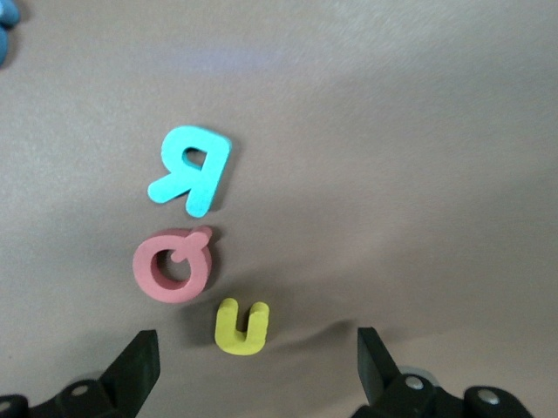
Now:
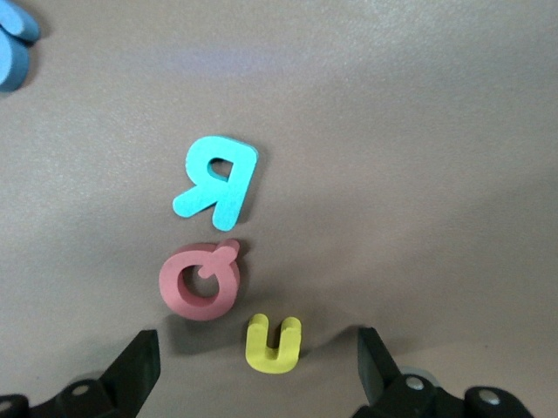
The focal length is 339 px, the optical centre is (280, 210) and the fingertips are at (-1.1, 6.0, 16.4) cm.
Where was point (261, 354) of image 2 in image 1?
[230, 337]
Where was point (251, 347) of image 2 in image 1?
[220, 329]
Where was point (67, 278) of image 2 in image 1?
[42, 259]
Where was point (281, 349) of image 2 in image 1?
[249, 332]
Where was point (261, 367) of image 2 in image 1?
[229, 348]
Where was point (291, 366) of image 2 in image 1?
[258, 348]
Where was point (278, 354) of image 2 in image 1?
[246, 337]
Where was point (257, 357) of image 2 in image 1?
[226, 339]
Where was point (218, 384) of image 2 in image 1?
[191, 368]
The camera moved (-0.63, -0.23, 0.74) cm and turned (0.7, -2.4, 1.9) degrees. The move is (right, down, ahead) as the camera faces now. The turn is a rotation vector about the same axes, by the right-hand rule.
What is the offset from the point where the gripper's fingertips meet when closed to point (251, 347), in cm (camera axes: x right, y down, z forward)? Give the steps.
Same point in image 1: (220, 329)
Lens distortion: small
With the camera's turn undone = (220, 329) rotated by (-0.7, 2.4, -1.9) degrees = (238, 335)
Parallax in x = 238 − 251 = -13 px
Pixels from centre = 238 − 280 = -42 px
Depth = (focal length × move right − pixels from centre × move ahead) / parallax = (339 × (-0.63) − (-42) × 0.74) / (-13) = (-213.57 − (-31.08)) / (-13) = -182.49 / (-13) = 14.0 cm
Right of the camera = (x − centre x) × depth / focal length = (251 − 280) × 14.0 / 339 = -1.2 cm
Down from the camera = (y − centre y) × depth / focal length = (347 − 210) × 14.0 / 339 = 5.7 cm
From the fingertips = (right, down, depth) − fingertips = (-1.2, 5.7, 14.0) − (-1.1, 6.0, 16.4) = (-0.1, -0.3, -2.4) cm
Between the fingers? yes
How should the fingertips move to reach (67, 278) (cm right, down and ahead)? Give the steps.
Same point in image 1: (42, 259)
Lens distortion: small
With the camera's turn undone = (42, 259) rotated by (-0.7, 2.4, -1.9) degrees = (64, 269)
Parallax in y = 269 − 278 = -9 px, too small to triangulate
Depth ≈ 14.8 cm
Right of the camera = (x − centre x) × depth / focal length = (67 − 280) × 14.8 / 339 = -9.3 cm
Down from the camera = (y − centre y) × depth / focal length = (278 − 210) × 14.8 / 339 = 3.0 cm
From the fingertips = (right, down, depth) − fingertips = (-9.3, 3.0, 14.8) − (-1.1, 6.0, 16.4) = (-8.2, -3.0, -1.6) cm
Between the fingers? no
